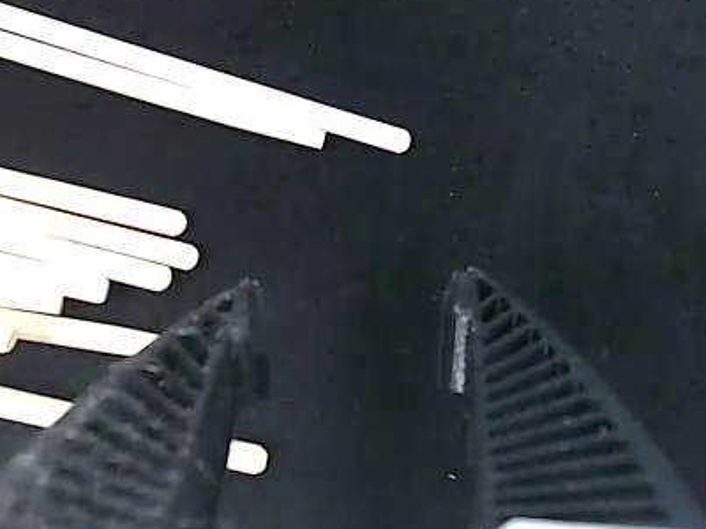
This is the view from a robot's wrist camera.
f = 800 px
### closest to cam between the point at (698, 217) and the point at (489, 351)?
The point at (489, 351).

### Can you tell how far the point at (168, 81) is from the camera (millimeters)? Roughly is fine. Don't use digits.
One hundred seventy-nine millimetres.

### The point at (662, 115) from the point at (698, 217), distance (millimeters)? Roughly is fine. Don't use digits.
Twenty-six millimetres.

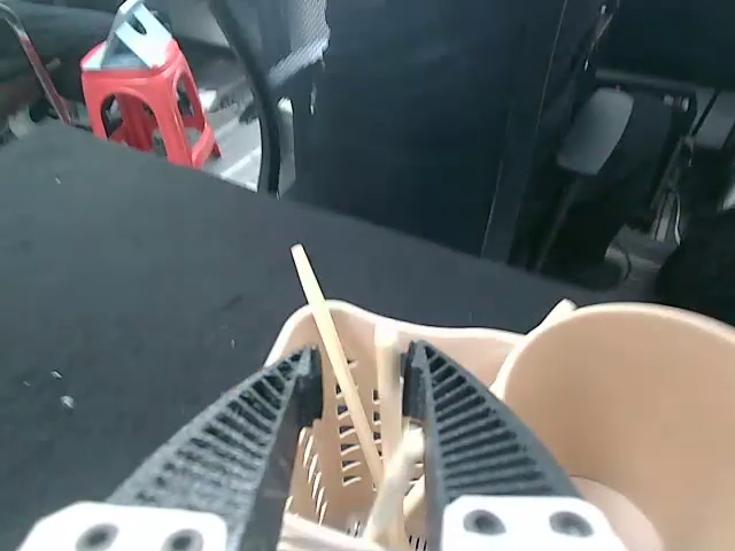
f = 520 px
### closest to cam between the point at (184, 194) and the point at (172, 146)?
The point at (184, 194).

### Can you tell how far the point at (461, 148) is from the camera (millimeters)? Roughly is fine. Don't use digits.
Five hundred seventy-seven millimetres.

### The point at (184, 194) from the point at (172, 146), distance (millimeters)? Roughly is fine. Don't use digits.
Six hundred sixty-four millimetres.

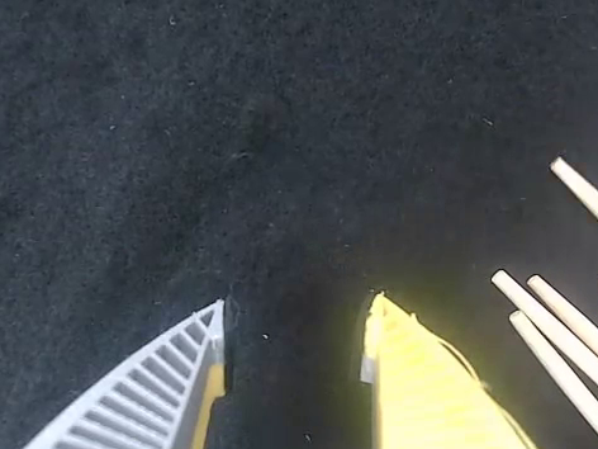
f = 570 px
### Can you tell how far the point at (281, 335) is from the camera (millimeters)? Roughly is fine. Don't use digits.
One hundred fifty-six millimetres.

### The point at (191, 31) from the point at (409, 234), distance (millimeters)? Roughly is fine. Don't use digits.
Eighty-four millimetres.

